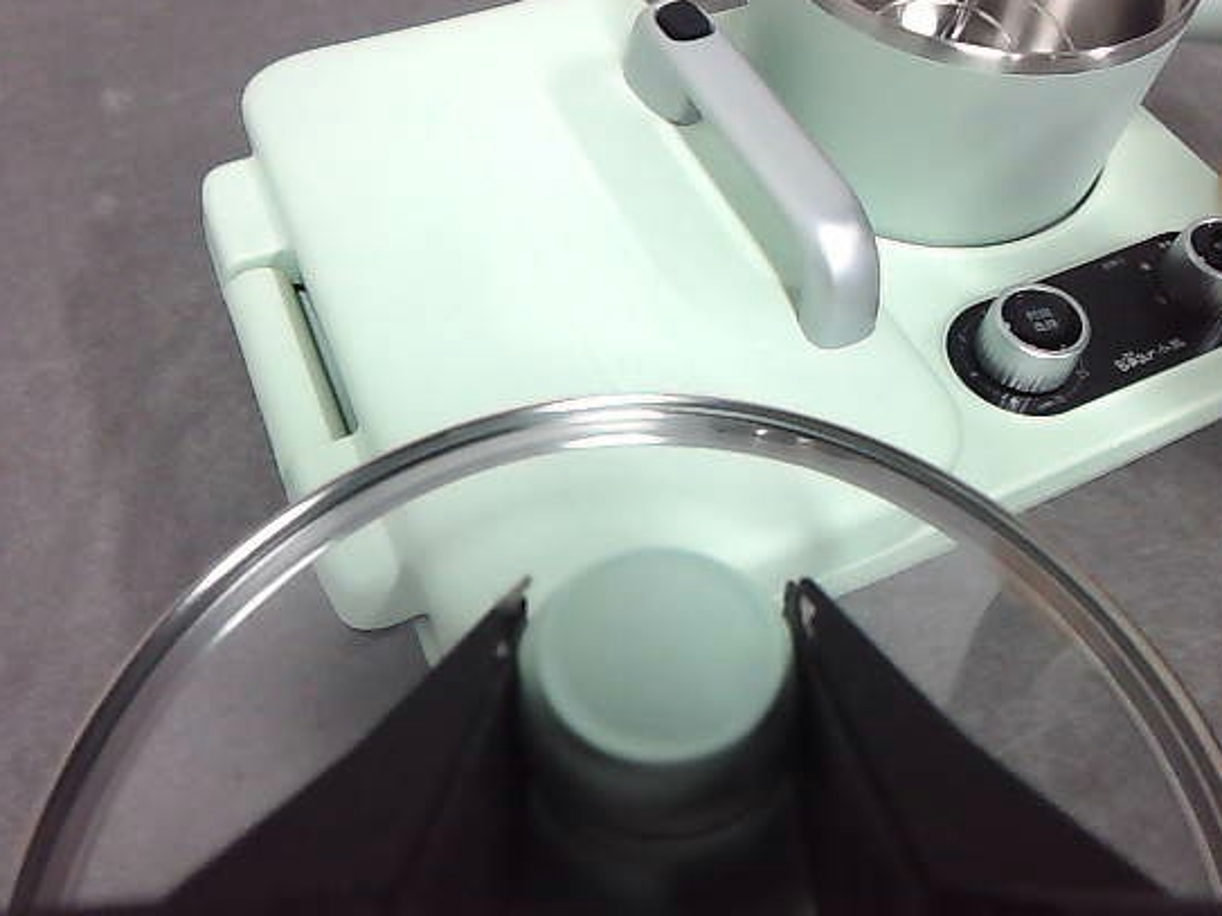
Please work out how wide the knob at (1034, 331) is. Answer in centimeters.

~3.3 centimeters

